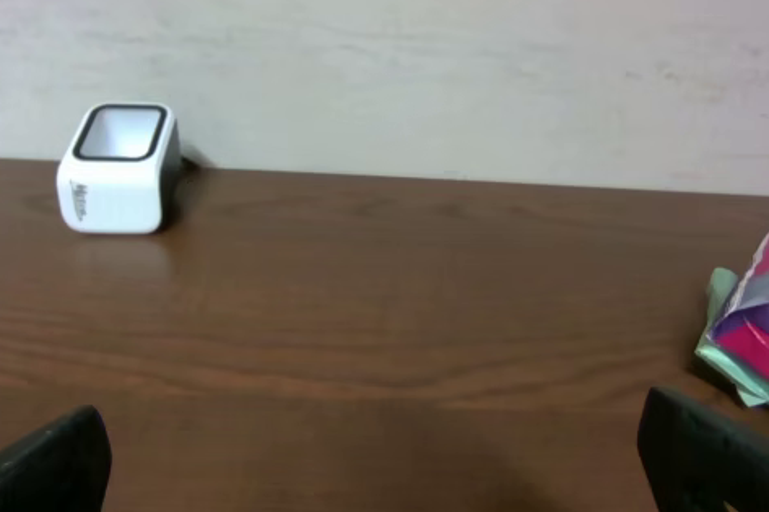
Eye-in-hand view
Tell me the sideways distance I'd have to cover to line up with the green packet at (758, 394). Right by 24.0 centimeters.
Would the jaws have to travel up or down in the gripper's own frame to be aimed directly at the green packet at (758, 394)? Down.
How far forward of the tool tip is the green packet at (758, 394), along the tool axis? Approximately 18.3 centimeters.
